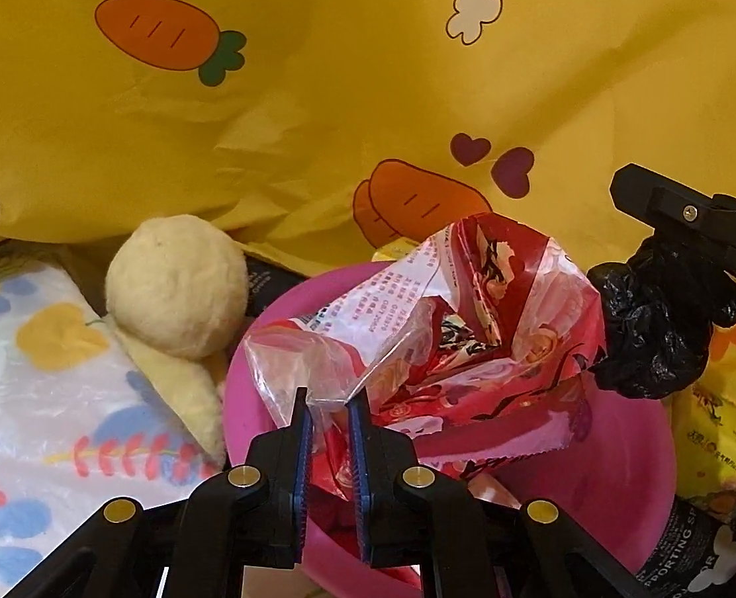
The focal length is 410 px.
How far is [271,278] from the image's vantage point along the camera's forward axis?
1.548ft

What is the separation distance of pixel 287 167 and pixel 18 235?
0.315m

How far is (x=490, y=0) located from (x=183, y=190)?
37.7 centimetres

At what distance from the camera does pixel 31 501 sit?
14.6 cm

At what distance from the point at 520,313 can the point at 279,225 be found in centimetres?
43.0

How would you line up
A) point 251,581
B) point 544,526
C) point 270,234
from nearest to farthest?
point 544,526, point 251,581, point 270,234

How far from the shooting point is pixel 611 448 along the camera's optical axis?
0.658 feet

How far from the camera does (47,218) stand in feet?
0.894

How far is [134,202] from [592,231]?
0.448m

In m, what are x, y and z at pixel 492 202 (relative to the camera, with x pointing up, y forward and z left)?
(0.094, 0.377, -0.124)

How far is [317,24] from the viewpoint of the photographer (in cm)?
36.8

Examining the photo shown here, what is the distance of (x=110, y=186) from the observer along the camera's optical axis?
33.1cm

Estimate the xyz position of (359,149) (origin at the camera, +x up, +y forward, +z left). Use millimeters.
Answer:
(158, 407, 7)

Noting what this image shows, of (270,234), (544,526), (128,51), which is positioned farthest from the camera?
(270,234)

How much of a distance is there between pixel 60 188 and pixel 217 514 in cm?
35.9

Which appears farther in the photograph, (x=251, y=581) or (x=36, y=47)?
(x=36, y=47)

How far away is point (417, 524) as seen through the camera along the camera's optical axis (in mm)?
66

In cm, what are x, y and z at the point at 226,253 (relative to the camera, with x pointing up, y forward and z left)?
(4.1, 34.7, 12.8)

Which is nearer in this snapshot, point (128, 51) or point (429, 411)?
point (429, 411)

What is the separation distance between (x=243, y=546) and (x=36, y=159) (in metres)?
0.362

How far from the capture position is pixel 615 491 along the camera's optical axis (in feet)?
0.564

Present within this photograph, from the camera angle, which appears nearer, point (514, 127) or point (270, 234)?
point (514, 127)

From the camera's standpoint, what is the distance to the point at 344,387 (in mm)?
105
